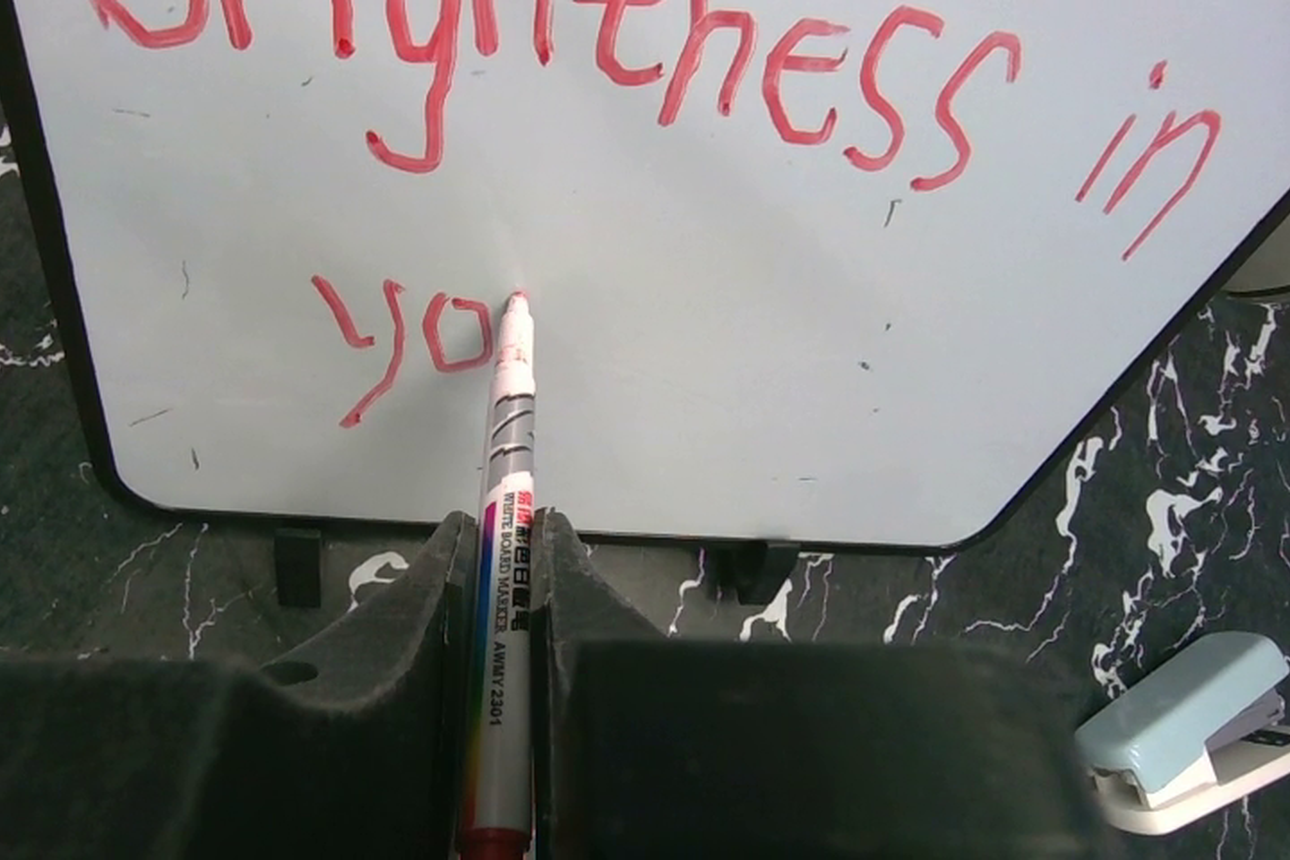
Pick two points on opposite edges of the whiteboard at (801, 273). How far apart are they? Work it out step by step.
True size ~ 28.9 cm
Edge pixels: (61, 273), (1213, 273)
Size in the image = 1213 - 61 = 1152 px
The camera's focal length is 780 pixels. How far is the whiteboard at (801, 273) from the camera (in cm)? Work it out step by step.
Distance = focal length * true size / size in the image = 780 * 28.9 / 1152 = 19.6 cm
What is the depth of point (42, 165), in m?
0.157
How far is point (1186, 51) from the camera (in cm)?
16.3
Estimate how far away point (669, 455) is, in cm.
23.9
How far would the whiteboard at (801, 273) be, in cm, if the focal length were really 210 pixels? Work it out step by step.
Distance = focal length * true size / size in the image = 210 * 28.9 / 1152 = 5.3 cm
